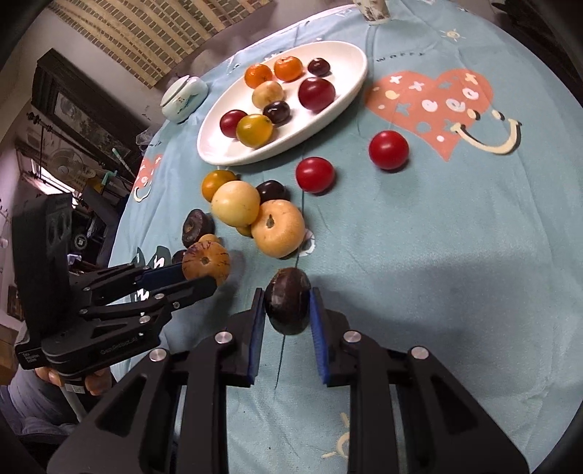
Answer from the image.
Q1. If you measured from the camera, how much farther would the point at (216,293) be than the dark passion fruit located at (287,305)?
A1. Roughly 9.6 cm farther from the camera.

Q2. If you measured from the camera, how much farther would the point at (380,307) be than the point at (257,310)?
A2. Roughly 3.4 cm farther from the camera.

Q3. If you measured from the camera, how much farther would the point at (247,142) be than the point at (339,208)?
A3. Roughly 5.0 cm farther from the camera.

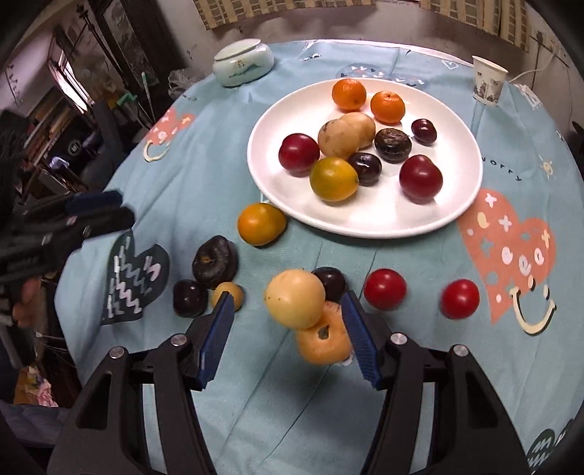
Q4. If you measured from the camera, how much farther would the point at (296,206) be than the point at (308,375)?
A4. Roughly 4.6 cm farther from the camera.

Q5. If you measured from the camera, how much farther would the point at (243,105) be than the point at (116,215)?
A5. Roughly 21.3 cm farther from the camera.

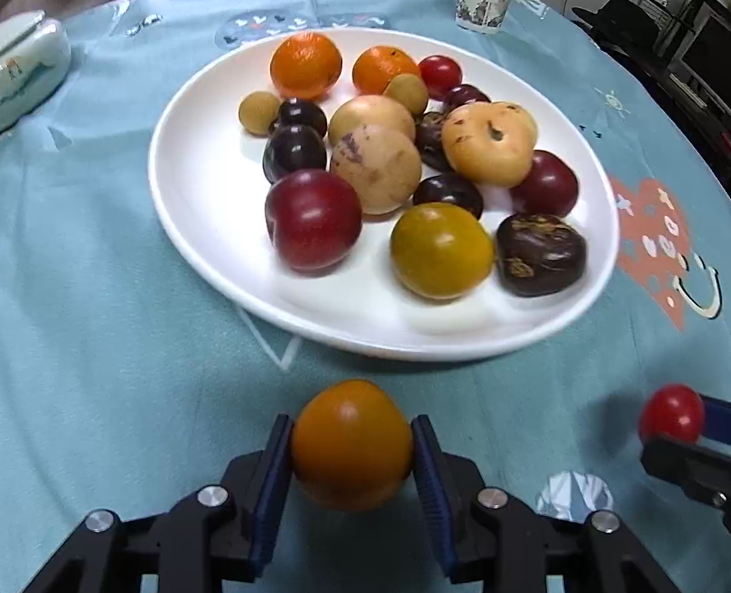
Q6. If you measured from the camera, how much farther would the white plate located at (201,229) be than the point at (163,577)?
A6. Roughly 10.2 cm farther from the camera.

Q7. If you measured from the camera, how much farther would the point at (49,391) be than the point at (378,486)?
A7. Roughly 2.4 cm farther from the camera.

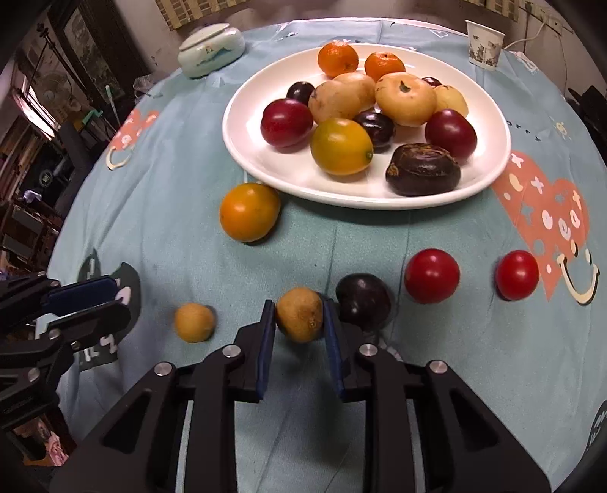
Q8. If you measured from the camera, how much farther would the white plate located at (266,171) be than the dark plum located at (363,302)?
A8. Roughly 3.3 cm farther from the camera.

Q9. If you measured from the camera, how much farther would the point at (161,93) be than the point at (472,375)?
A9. Roughly 23.2 cm farther from the camera.

